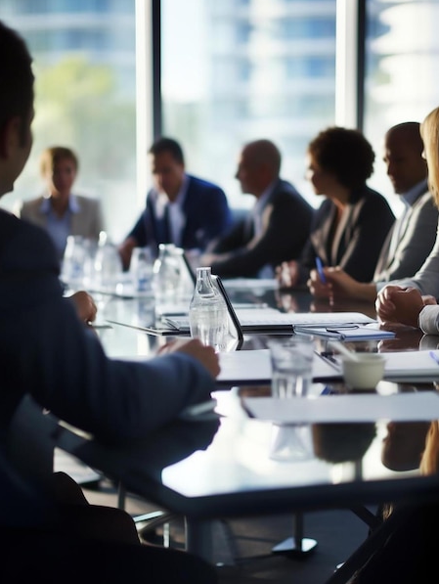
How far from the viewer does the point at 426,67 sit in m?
6.51

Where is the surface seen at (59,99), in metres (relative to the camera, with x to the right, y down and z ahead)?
(-1.25, -1.50, 6.79)

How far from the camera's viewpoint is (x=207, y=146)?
270 inches

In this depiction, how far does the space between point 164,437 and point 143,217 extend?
4741mm

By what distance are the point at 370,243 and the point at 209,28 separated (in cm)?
321

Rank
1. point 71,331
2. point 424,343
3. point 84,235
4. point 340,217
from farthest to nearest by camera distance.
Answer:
point 84,235 > point 340,217 > point 424,343 > point 71,331

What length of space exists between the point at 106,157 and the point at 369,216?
3.16 meters

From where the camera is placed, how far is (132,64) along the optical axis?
6734 millimetres

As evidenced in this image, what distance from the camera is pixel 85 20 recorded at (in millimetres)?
6788

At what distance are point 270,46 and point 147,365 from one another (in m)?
5.96

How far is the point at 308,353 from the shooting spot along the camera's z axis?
4.60 feet

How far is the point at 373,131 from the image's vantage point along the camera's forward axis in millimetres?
6850

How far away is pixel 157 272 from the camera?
3444mm

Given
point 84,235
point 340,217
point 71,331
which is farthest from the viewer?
point 84,235

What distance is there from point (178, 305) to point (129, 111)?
13.5ft

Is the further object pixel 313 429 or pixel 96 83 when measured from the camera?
pixel 96 83

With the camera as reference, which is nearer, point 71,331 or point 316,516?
point 71,331

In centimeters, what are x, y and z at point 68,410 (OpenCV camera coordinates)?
(-20, 16, 114)

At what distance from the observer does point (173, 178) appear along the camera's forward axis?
234 inches

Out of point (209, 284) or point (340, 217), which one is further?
point (340, 217)

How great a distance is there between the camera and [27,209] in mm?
6146

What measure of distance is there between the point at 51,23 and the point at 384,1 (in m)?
2.58

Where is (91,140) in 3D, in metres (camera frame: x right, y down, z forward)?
(-1.02, -1.20, 6.89)
